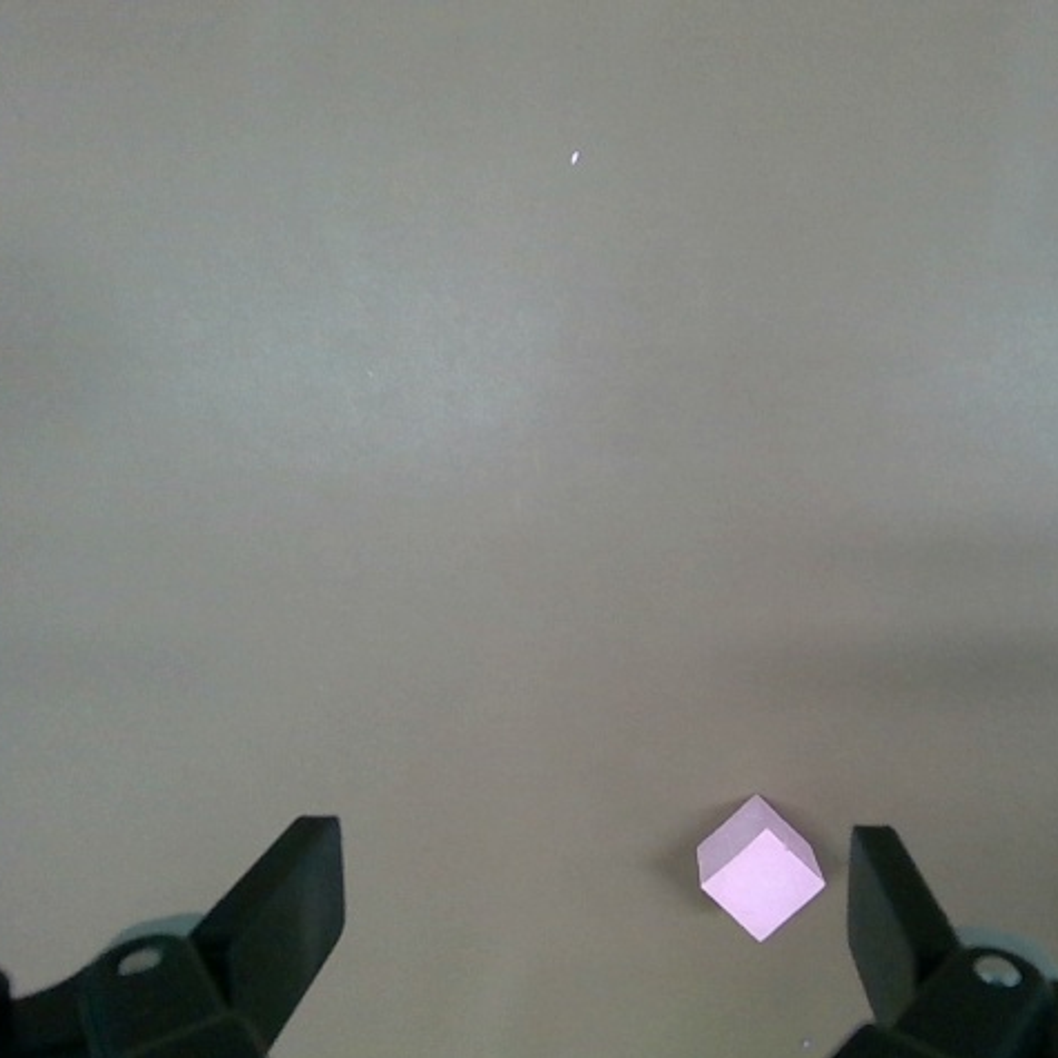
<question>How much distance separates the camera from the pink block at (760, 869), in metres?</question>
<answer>0.598 metres</answer>
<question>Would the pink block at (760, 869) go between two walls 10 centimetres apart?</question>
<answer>yes</answer>
